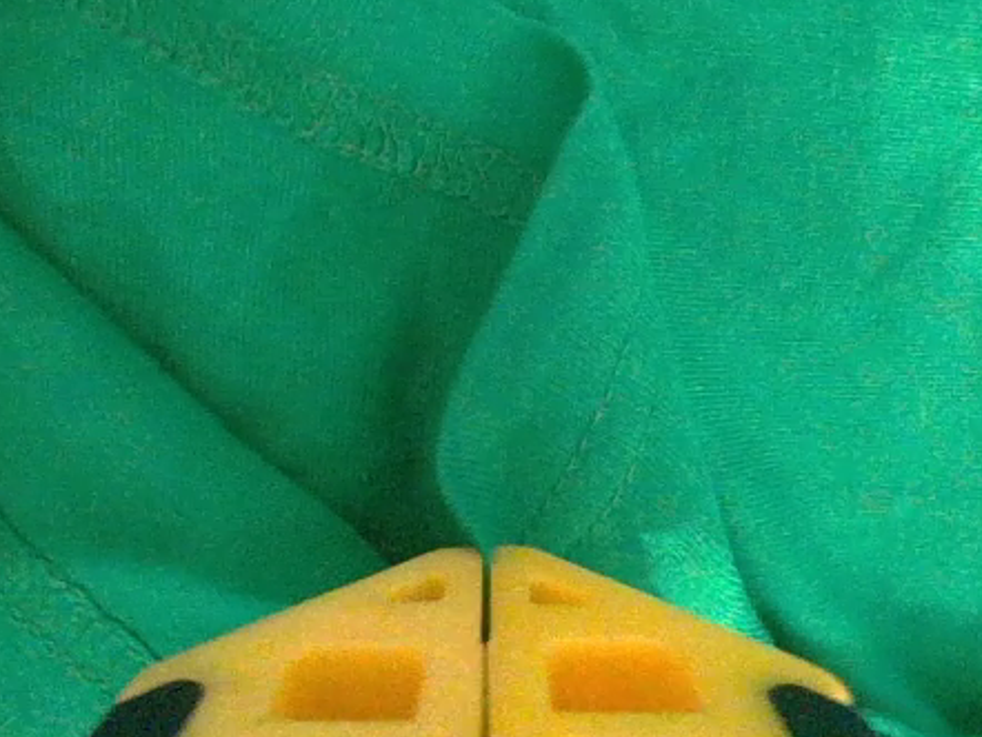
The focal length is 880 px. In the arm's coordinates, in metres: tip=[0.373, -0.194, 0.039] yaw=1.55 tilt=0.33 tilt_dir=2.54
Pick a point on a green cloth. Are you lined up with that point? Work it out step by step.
Green cloth: pixel (316, 163)
Spot straight below the gripper: (468, 549)
Error right in the image ≈ -0.016 m
Error up in the image ≈ 0.046 m
Image right, in the arm's axes = (cos(yaw), sin(yaw)) = (cos(1.55), sin(1.55)) = (0.021, 1.000)
Image up, in the arm's axes = (-sin(yaw), cos(yaw)) = (-1.000, 0.021)
Move = error right × image right + error up × image up = -0.016 × (0.021, 1.000) + 0.046 × (-1.000, 0.021) = (-0.046, -0.015) m
New position = tip + move = (0.373, -0.194) + (-0.046, -0.015) = (0.327, -0.209) m
Length of the move = √((-0.046)² + (-0.015)²) = 0.048 m
Lined up (within 0.02 m)? 0.048 ≥ 0.02, so no
